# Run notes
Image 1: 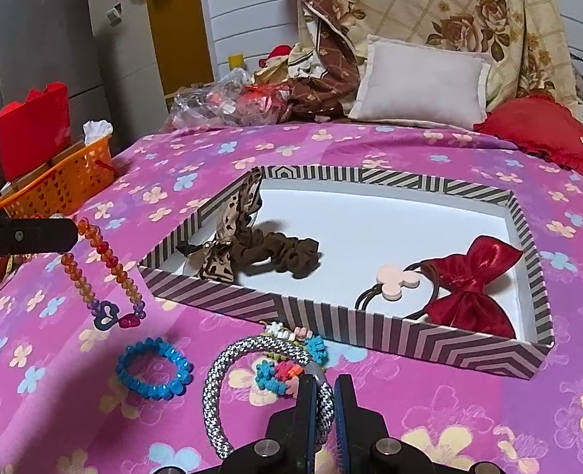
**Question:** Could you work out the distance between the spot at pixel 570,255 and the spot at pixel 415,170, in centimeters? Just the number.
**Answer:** 26.2

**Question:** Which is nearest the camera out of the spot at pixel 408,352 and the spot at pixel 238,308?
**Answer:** spot at pixel 408,352

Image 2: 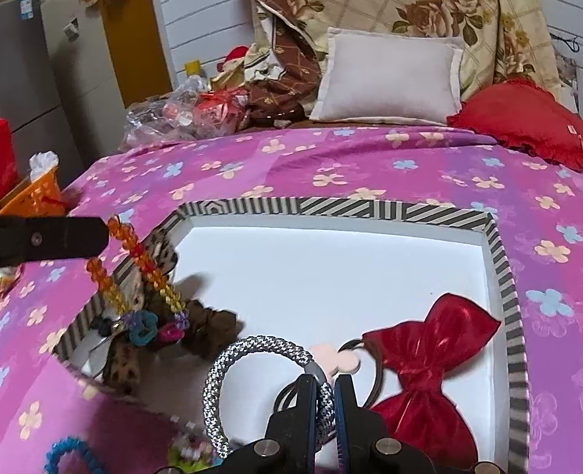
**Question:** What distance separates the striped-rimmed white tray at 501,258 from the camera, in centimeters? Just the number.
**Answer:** 19.9

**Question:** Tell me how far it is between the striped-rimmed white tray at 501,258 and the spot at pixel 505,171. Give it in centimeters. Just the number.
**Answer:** 29.2

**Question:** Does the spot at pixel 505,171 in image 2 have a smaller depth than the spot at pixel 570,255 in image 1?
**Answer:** no

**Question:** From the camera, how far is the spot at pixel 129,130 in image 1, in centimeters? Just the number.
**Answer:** 167.6

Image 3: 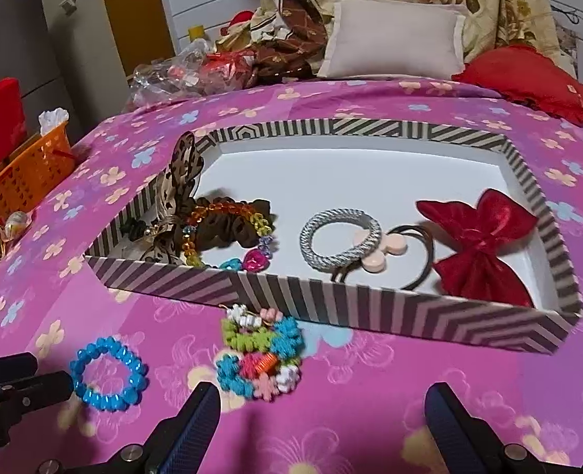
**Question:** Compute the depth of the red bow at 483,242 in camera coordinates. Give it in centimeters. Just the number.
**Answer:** 16.8

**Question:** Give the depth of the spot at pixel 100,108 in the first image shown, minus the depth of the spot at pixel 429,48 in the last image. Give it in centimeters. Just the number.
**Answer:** 54.0

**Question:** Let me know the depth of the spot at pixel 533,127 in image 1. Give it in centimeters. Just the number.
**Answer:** 55.6

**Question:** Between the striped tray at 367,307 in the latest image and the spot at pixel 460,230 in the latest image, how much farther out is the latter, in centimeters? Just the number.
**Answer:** 3.6

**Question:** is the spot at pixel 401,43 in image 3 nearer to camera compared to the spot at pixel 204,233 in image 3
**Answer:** no

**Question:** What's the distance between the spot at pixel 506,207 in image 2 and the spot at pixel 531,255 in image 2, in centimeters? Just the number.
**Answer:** 9.4

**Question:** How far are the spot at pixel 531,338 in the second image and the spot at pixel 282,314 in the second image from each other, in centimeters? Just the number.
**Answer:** 19.0

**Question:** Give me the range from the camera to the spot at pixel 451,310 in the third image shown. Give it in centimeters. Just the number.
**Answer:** 12.7

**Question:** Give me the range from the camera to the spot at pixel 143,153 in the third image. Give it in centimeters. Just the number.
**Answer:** 45.5

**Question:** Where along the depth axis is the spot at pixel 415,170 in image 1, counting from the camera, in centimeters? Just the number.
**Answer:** 45.7

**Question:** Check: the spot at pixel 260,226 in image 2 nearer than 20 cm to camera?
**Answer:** no

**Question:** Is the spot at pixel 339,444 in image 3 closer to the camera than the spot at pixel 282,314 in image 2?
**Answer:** yes

